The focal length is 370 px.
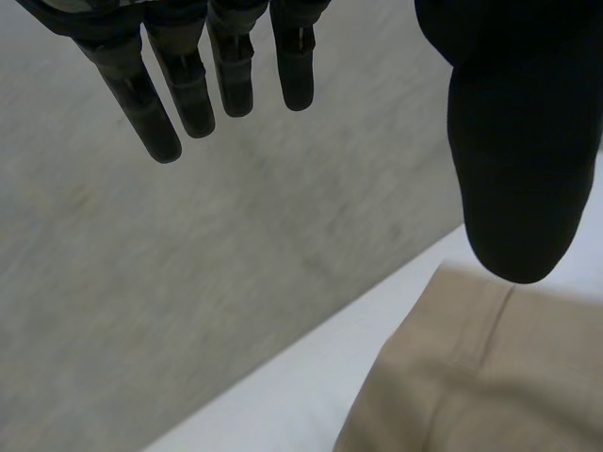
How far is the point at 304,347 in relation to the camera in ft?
2.154

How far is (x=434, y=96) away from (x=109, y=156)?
643 mm

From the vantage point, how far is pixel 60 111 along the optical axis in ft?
1.888

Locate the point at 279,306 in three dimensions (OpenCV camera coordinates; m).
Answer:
(-0.043, 0.143, 0.684)

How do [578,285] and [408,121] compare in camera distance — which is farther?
[408,121]

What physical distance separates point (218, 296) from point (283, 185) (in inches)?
9.07

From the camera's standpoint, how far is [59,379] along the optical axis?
579 mm

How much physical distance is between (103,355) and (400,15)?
0.848 metres

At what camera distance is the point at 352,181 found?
2.383ft

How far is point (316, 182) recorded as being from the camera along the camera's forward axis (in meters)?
0.704

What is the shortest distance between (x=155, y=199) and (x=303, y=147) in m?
0.280

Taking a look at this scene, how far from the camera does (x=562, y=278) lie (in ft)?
1.663

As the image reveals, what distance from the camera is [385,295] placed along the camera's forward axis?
688 mm

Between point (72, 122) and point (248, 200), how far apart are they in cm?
30.4

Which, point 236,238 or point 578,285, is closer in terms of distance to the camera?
point 578,285

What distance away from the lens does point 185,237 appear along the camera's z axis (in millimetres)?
634

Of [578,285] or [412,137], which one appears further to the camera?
[412,137]

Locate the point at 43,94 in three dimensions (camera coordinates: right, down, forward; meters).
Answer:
(-0.401, -0.209, 0.568)

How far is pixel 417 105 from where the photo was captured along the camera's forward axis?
769 millimetres

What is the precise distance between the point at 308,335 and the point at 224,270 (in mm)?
197

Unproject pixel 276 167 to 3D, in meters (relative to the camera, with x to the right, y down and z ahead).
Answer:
(-0.047, -0.114, 0.681)
